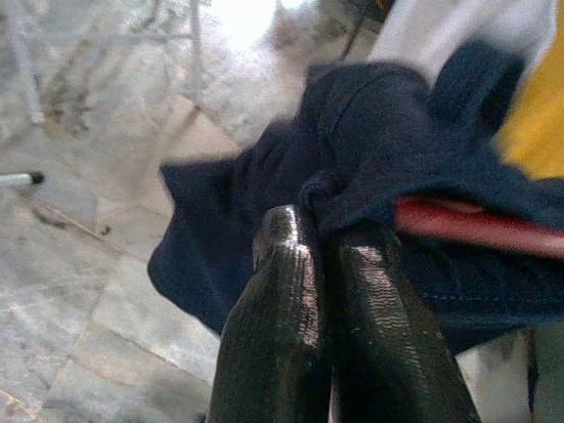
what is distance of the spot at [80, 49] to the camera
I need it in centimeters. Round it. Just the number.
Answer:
112
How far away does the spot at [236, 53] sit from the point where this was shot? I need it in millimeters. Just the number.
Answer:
1336
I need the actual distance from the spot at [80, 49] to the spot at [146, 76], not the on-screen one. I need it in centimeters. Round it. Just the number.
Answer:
18
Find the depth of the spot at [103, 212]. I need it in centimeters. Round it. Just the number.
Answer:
89
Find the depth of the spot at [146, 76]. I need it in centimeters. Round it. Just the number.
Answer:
114
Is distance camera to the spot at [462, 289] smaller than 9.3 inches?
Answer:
Yes
